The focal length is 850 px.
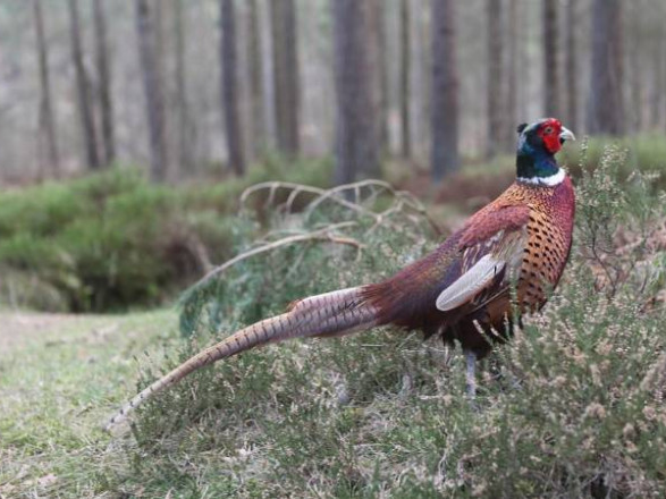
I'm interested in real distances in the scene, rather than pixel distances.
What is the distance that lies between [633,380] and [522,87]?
32.3 m

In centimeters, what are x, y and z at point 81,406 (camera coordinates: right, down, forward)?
(-116, 73, 404)

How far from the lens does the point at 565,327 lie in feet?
8.31

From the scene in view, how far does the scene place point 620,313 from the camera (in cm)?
275

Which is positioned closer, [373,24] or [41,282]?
[41,282]

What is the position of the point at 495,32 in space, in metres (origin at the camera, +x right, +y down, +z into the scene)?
(3.06, -4.11, 15.90)

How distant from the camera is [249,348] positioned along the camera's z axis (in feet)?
10.3

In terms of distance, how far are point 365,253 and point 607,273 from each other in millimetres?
1575

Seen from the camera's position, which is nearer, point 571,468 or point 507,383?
point 571,468

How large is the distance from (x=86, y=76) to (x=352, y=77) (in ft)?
41.7

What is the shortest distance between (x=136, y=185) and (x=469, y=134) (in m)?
36.1

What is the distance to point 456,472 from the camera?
2.57m

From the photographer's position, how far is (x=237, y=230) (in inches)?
219

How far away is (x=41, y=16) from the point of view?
880 inches

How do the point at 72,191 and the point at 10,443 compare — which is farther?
the point at 72,191

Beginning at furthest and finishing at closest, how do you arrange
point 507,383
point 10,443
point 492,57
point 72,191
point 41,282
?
point 492,57 → point 72,191 → point 41,282 → point 10,443 → point 507,383

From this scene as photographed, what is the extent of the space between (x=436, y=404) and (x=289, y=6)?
1625 centimetres

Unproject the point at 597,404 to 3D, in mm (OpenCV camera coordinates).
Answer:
(732, 430, 2312)

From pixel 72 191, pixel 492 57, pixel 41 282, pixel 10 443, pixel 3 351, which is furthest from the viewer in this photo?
pixel 492 57

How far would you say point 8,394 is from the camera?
446 cm

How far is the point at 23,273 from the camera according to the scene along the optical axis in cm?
888

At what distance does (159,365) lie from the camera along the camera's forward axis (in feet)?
14.3

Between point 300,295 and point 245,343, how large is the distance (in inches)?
66.4
